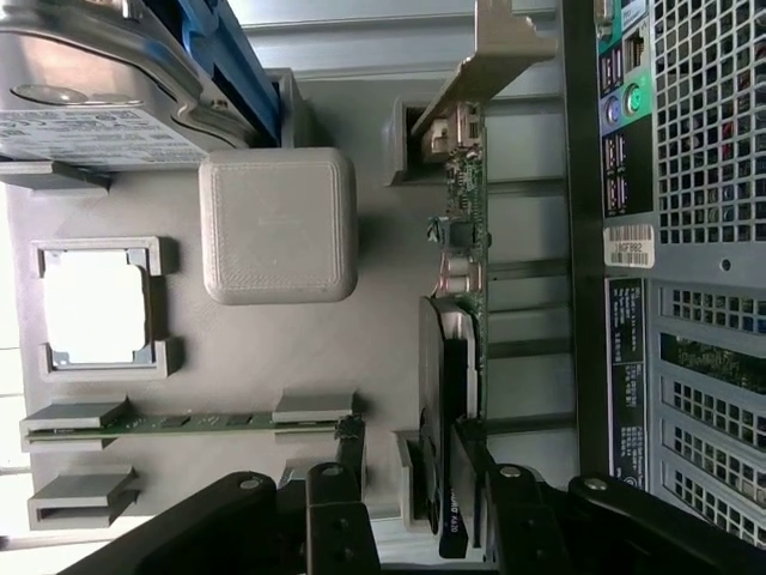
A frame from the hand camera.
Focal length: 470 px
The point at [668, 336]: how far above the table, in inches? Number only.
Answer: 1.3
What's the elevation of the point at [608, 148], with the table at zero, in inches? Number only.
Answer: 1.0
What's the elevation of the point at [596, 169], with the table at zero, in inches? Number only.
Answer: 0.7
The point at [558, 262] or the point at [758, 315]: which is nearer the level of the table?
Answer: point at [558, 262]
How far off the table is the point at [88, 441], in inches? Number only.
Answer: 0.9
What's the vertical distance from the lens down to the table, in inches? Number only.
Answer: 9.0
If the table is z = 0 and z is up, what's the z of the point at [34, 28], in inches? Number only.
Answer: 5.5
